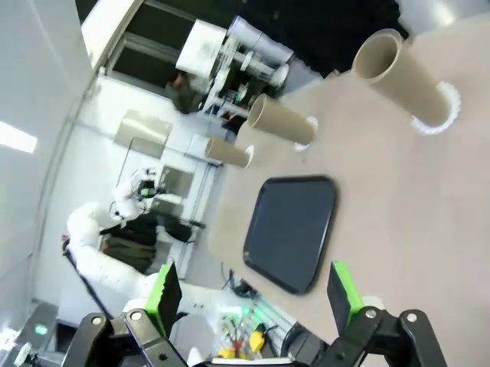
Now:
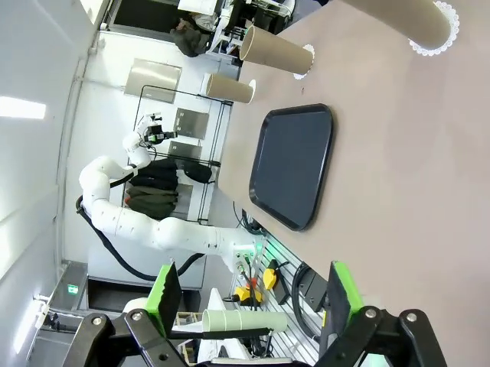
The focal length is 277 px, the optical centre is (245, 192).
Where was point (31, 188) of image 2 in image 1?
[11, 221]
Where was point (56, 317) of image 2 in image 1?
[38, 359]
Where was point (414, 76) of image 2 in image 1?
[416, 152]
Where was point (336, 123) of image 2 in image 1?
[339, 193]
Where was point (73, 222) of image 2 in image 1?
[48, 262]
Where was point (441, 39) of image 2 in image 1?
[443, 117]
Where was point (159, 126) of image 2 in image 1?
[152, 181]
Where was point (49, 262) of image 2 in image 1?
[19, 298]
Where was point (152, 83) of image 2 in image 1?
[142, 136]
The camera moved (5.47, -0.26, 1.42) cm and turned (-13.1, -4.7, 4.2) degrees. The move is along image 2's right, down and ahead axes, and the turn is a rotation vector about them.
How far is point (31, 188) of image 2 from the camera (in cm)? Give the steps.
In image 1: (11, 221)
Lens distortion: too large to triangulate
Depth ≈ 278.9 cm
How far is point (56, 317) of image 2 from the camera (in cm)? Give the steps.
In image 1: (38, 359)
Lens distortion: too large to triangulate
Depth ≈ 51.8 cm
